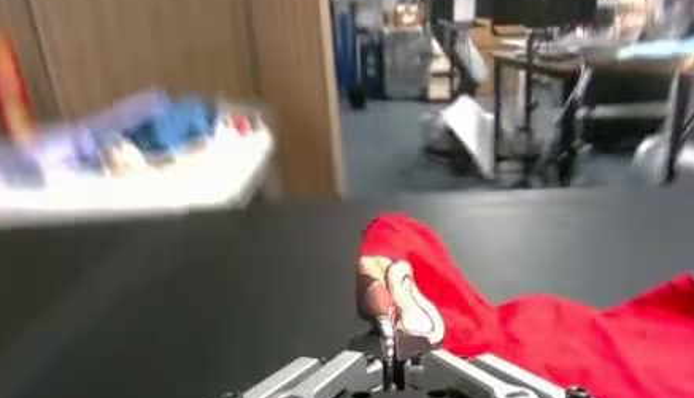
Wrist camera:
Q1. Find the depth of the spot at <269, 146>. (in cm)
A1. 97.3 cm

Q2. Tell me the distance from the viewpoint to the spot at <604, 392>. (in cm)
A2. 25.5 cm

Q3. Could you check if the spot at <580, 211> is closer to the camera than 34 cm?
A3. No

